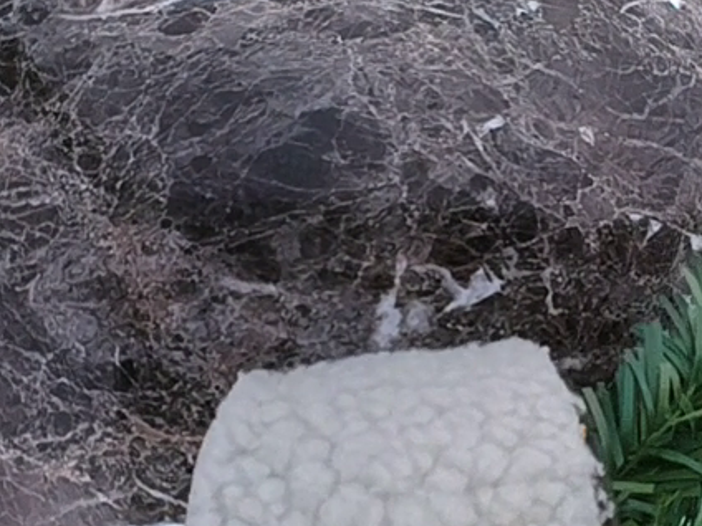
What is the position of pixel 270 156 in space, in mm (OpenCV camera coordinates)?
(-24, -32, 169)

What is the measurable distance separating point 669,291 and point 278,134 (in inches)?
5.74

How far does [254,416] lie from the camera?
83 millimetres

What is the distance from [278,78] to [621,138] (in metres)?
0.123

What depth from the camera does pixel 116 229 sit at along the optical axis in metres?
0.160

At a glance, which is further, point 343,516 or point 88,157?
point 88,157

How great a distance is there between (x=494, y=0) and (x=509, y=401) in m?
0.162

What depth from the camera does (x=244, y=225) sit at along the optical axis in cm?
16.5

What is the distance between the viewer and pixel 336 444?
0.078m

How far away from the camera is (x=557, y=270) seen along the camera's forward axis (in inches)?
6.97

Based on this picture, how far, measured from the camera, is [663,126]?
19.3 centimetres

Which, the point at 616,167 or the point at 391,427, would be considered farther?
the point at 616,167

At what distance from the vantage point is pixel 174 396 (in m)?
0.155

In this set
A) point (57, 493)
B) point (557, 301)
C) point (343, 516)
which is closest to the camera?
point (343, 516)

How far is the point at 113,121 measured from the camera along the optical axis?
0.164m

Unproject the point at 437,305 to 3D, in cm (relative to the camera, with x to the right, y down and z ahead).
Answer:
(2.6, 1.3, 17.0)

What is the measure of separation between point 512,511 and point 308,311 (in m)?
0.101

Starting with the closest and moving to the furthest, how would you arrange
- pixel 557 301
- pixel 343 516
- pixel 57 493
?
pixel 343 516
pixel 57 493
pixel 557 301

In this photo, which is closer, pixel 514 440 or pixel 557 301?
pixel 514 440

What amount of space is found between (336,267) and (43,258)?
0.090m

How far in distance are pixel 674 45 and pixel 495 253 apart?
0.130 meters

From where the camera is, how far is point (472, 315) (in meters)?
0.171

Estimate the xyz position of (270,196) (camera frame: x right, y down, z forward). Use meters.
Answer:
(-0.024, -0.020, 0.168)
